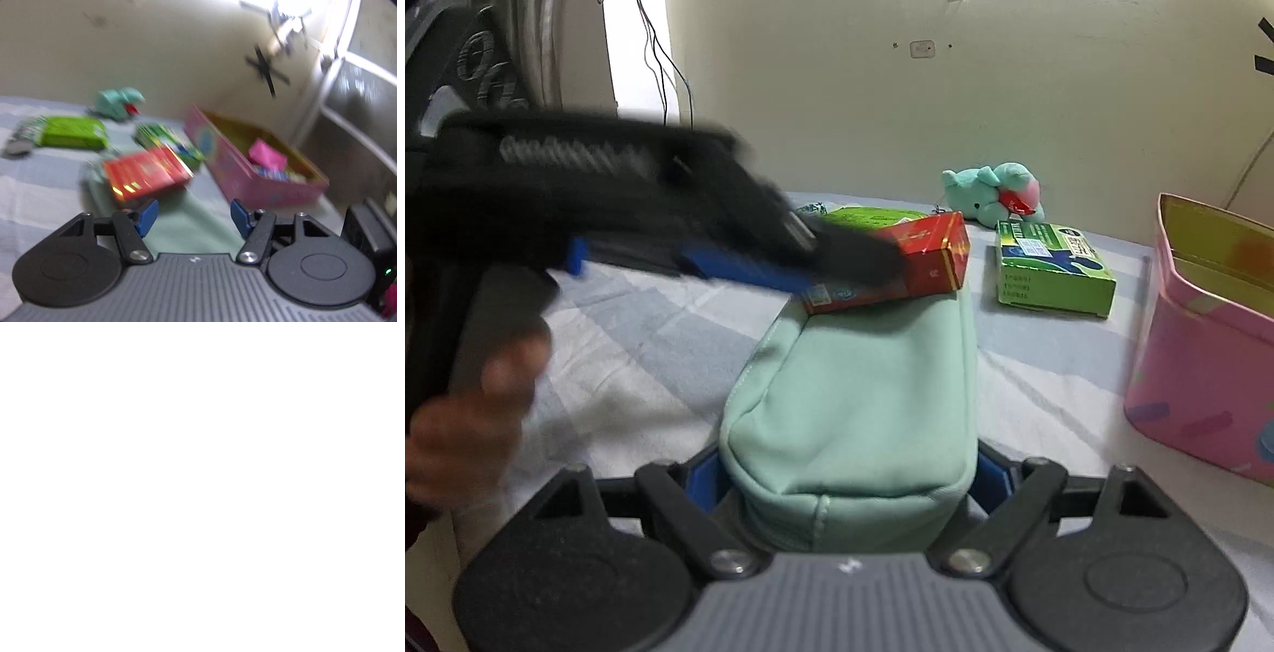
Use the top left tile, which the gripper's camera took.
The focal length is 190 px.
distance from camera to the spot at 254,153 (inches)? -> 17.7
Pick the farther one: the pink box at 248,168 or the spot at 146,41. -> spot at 146,41
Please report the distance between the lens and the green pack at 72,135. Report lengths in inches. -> 9.3
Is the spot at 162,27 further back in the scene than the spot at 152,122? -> No.
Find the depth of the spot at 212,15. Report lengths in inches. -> 14.2
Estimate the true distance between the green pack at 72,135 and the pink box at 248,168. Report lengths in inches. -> 10.8
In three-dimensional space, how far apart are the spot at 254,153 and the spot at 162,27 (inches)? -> 15.2
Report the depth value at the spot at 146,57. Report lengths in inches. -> 14.9
